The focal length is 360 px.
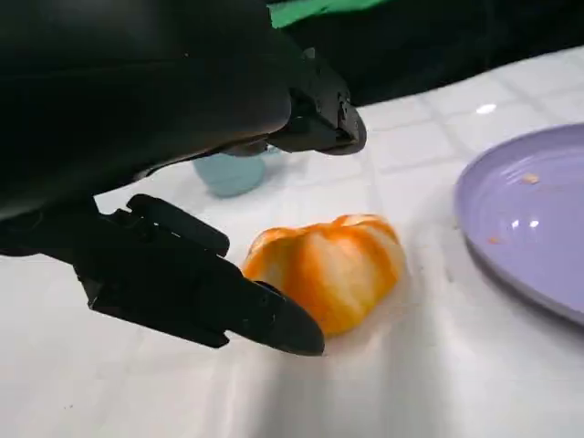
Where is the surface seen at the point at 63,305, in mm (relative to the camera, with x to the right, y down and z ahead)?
(-200, 73, 305)

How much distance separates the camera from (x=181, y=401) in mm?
205

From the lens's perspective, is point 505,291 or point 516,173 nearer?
point 505,291

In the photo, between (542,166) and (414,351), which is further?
(542,166)

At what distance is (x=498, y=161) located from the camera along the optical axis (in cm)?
27.2

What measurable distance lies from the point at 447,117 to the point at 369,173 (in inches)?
5.11

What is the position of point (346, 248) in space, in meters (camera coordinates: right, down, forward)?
(0.028, 0.016, 0.205)

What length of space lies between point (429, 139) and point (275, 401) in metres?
0.293

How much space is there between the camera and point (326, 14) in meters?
0.576

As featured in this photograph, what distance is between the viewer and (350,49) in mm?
610

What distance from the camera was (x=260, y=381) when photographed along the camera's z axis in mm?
202

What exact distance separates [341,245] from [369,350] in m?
0.061

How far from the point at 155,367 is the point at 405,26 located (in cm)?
63.1

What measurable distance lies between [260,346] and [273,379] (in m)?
0.025

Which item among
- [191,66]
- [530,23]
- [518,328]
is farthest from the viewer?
[530,23]

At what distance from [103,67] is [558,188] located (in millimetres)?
295

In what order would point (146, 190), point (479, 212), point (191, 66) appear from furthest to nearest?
point (146, 190) → point (479, 212) → point (191, 66)

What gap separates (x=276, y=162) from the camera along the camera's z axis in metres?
0.415

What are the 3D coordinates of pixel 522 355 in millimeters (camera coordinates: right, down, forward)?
(112, 67, 176)

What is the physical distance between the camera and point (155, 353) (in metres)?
0.238

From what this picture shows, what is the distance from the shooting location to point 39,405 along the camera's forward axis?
22.8cm

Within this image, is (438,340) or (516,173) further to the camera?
(516,173)

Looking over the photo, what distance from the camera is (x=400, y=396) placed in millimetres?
176
